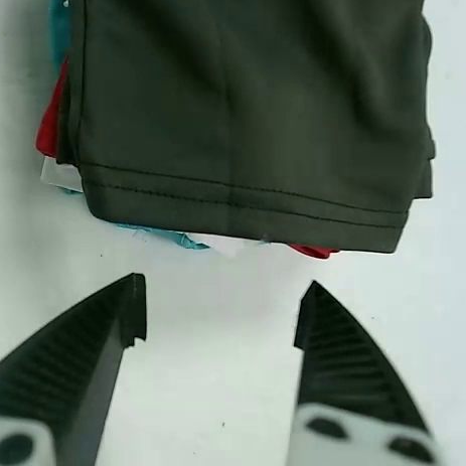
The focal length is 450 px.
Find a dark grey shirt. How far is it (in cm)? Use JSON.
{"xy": [251, 93], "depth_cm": 15.0}
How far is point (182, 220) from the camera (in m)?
0.149
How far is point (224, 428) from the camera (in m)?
0.241
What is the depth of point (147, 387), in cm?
23.3
